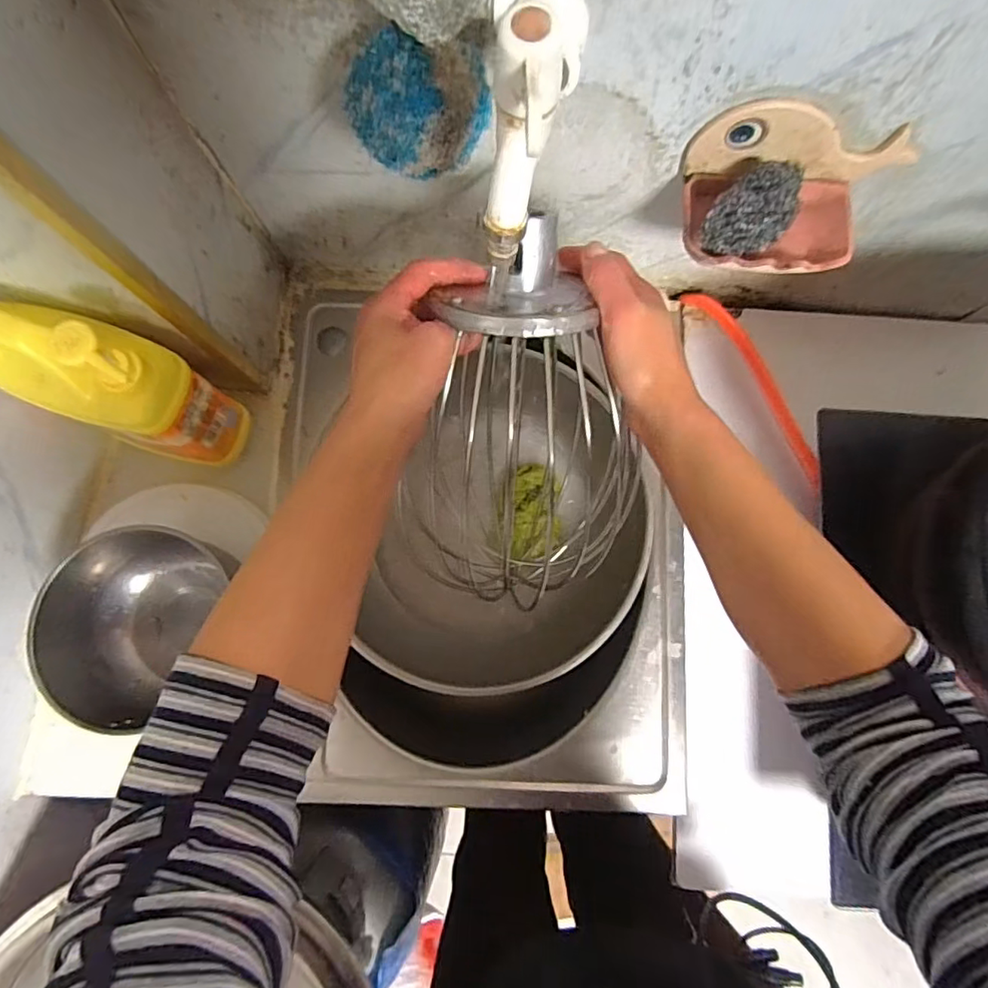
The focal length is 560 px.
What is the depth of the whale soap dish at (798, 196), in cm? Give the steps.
Edges: (681, 158), (917, 158)
Real size ≈ 17.0 cm
Size in pixels = 917 − 681 = 236 px
Distance = focal length × real size ÷ size in pixels = 560 × 17.0 ÷ 236 = 40.3 cm
